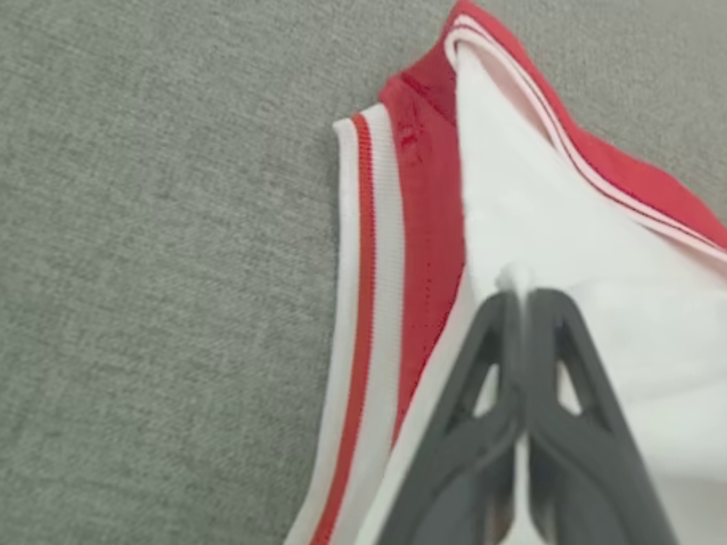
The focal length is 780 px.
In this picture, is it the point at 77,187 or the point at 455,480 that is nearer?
the point at 455,480

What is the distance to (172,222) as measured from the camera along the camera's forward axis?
0.556 feet

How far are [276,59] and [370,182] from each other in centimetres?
4.0

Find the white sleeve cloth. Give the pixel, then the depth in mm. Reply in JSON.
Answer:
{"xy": [705, 375], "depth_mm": 173}

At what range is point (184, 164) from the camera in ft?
0.581

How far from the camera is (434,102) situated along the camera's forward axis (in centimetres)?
20.7

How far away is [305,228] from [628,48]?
167mm

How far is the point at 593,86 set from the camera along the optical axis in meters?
0.253

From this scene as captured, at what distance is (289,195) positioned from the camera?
0.182m

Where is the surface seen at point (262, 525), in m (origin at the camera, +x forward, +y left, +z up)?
(0.148, 0.018, -0.047)

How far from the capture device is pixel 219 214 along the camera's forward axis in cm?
17.4

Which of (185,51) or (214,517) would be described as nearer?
(214,517)

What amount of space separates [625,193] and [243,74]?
11.1cm

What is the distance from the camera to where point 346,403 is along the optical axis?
0.529ft

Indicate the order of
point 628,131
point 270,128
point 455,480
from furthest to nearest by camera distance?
point 628,131 > point 270,128 > point 455,480

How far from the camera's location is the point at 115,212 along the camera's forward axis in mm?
166

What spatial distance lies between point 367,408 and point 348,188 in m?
0.055

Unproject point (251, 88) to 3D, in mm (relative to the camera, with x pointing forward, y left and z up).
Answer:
(194, 26, 44)
